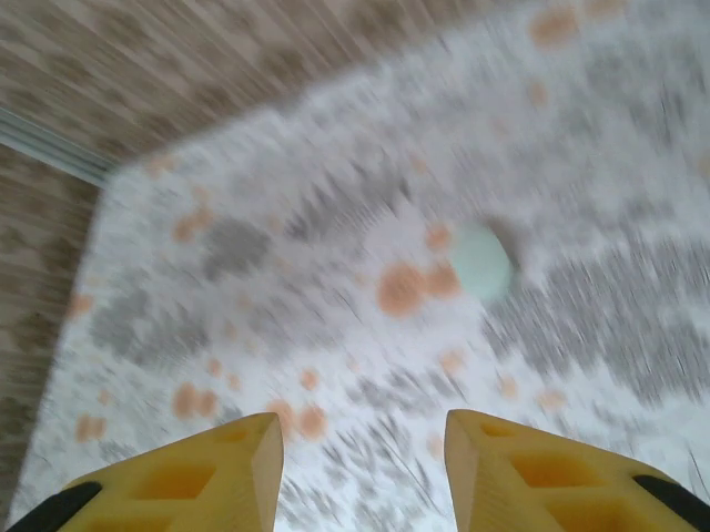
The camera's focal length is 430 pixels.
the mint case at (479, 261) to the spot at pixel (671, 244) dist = 0.121 metres.
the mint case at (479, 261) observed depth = 0.320 metres.
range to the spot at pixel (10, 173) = 0.736 metres.
